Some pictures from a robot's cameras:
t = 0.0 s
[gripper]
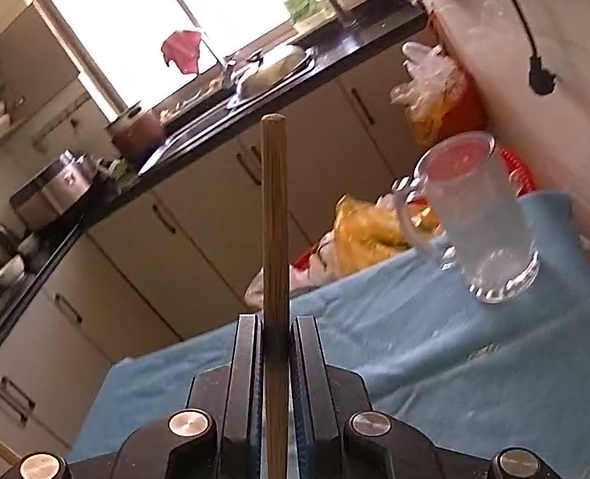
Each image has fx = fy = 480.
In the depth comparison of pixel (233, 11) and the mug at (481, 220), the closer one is the mug at (481, 220).
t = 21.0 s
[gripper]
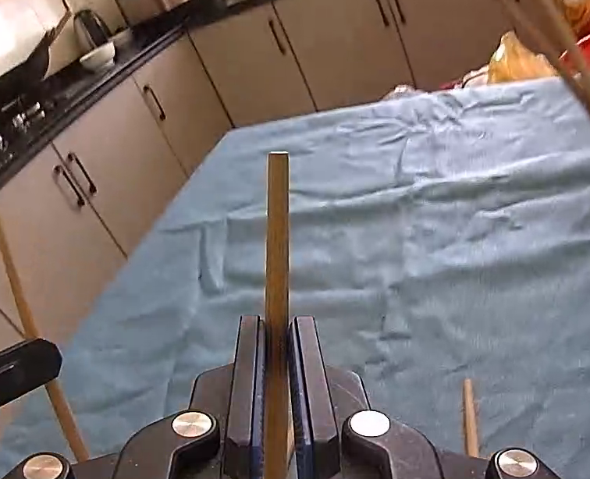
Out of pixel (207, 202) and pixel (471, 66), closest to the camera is pixel (207, 202).
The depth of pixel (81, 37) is 168.4 cm.
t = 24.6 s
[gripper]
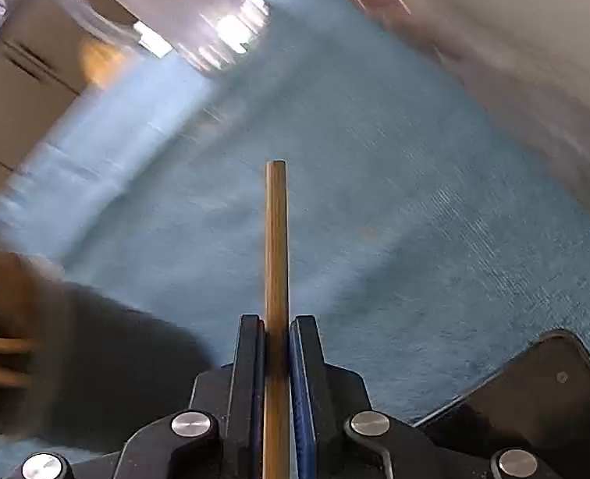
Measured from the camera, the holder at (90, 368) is 17.6 cm away.
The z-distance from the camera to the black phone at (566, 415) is 14.0 cm.
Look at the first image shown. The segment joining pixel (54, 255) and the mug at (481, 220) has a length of 149.1 cm.
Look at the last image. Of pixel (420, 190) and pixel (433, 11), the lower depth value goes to pixel (420, 190).
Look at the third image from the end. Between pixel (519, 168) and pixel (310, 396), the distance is 80.9 cm.
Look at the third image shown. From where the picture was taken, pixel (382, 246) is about 22.3 cm away.
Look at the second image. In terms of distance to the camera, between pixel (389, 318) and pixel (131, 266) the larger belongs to pixel (131, 266).
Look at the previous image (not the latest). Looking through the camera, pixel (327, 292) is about 37.1 cm away.
